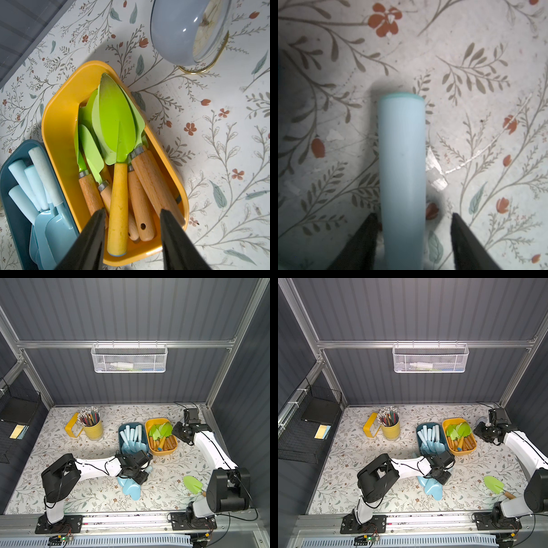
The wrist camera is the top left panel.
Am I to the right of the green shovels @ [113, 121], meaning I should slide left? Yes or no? yes
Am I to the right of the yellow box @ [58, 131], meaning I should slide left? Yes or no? yes
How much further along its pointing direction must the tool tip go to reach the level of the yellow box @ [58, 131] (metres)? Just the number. 0.178
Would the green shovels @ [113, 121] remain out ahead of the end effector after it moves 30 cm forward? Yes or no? no
